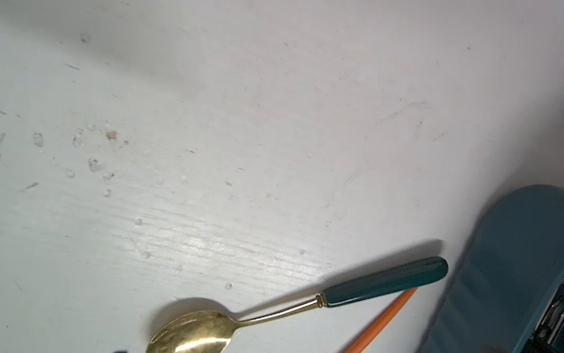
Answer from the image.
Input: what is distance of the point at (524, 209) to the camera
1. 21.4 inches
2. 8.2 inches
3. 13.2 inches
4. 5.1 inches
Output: 2
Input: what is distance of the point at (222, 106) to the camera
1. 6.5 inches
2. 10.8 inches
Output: 1
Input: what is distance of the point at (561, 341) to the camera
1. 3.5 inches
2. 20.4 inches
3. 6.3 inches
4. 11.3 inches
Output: 4
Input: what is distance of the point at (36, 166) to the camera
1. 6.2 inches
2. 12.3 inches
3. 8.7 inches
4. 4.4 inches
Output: 1
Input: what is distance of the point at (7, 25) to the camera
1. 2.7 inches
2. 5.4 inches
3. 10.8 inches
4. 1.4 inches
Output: 2
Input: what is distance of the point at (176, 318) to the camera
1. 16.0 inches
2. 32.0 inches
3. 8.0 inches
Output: 3
